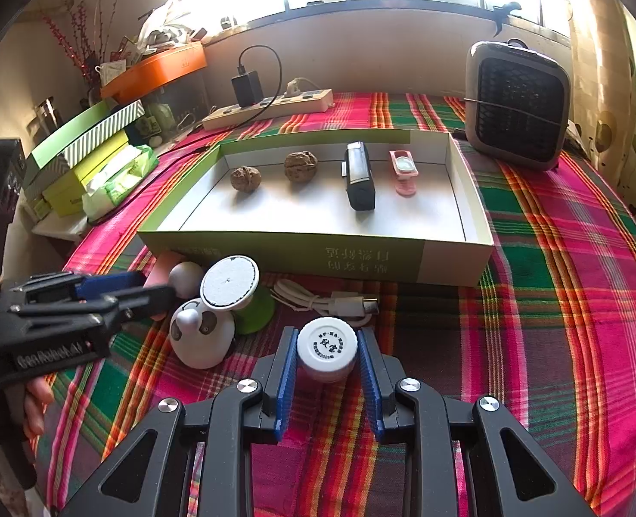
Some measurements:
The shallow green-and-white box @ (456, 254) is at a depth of 12.1 centimeters.
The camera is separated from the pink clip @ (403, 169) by 19.0 centimeters.
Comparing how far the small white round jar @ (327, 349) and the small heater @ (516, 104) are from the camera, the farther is the small heater.
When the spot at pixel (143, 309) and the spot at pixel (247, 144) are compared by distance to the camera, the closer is the spot at pixel (143, 309).
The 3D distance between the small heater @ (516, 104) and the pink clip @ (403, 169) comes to 15.3 centimeters.
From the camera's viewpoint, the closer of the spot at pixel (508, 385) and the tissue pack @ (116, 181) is the spot at pixel (508, 385).
